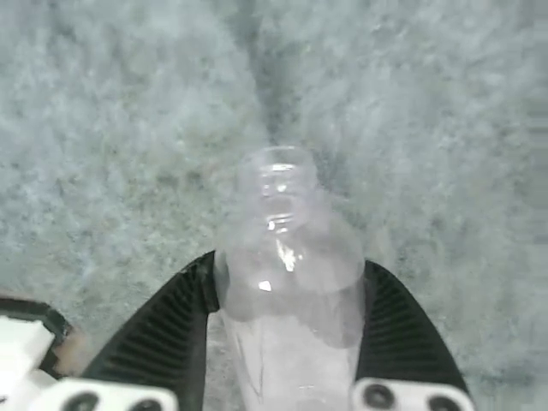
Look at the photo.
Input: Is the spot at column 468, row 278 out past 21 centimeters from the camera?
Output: No
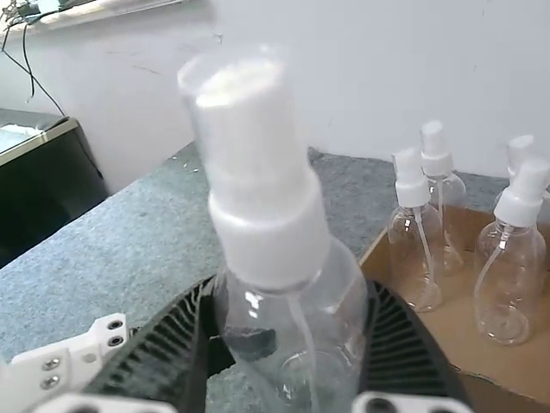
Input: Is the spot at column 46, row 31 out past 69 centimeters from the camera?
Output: Yes
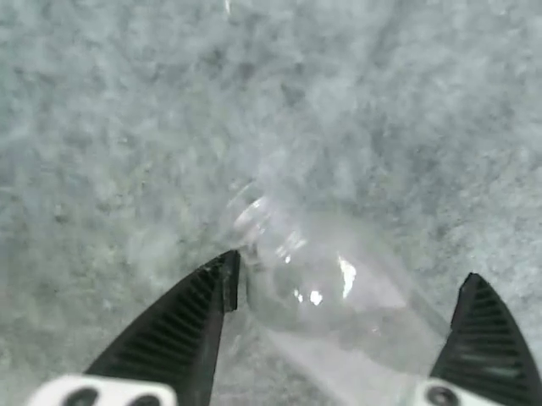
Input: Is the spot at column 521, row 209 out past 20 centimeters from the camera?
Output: No
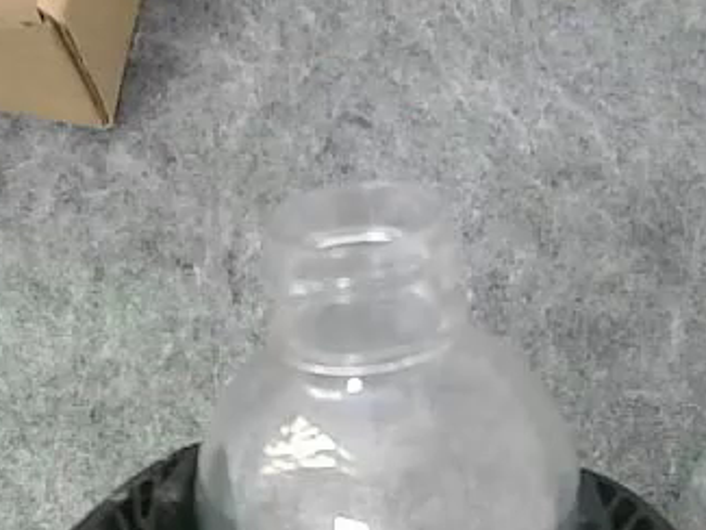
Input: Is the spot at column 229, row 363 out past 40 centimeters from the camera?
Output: No
